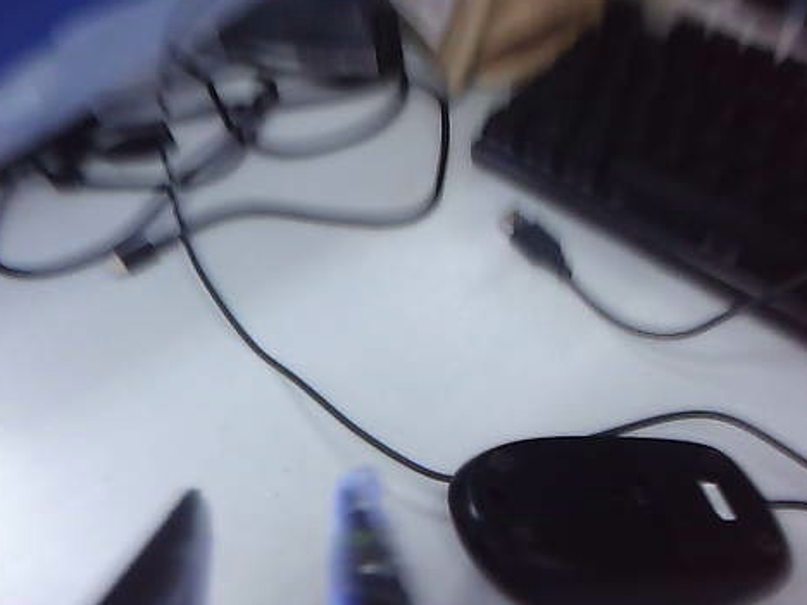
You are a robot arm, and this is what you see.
Query: move needed by the fingertips to reach the bulkier black mouse at column 573, row 523, gripper frame
Measure in centimetres.
Result: 7.7 to the right, 12.9 down, 9.1 forward
